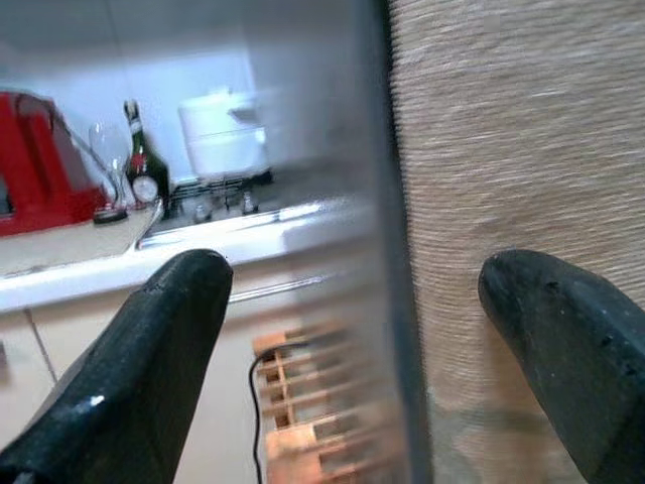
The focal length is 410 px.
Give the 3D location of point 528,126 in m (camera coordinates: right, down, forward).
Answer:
(0.044, -0.024, 0.088)

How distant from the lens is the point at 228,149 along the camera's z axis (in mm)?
843

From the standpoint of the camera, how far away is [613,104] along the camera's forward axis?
3.48 inches

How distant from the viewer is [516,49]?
86 millimetres

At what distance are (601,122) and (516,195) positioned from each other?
0.023 meters

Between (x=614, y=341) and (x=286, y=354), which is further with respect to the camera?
(x=286, y=354)

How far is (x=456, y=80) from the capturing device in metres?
0.088

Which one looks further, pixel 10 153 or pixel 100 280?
pixel 10 153

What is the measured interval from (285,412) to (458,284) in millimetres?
435

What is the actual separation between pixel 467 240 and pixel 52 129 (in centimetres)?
102.6

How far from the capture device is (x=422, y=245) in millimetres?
115

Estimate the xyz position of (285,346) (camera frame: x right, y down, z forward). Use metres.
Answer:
(-0.054, 0.157, 0.595)

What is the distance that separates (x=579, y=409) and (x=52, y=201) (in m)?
1.008

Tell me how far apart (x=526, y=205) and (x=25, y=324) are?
640mm

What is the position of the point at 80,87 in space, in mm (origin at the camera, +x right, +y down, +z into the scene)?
(-556, -347, 931)

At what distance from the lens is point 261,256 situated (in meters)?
0.564

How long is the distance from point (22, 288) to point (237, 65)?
68.5cm

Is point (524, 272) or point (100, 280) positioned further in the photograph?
point (100, 280)

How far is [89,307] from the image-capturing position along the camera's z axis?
1.809ft

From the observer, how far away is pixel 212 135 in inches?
32.53

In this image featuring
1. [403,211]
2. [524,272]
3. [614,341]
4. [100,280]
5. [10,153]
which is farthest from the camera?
[10,153]

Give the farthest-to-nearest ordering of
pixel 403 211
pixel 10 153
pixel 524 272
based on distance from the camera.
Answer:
pixel 10 153
pixel 403 211
pixel 524 272

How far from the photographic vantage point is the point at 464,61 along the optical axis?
86 mm
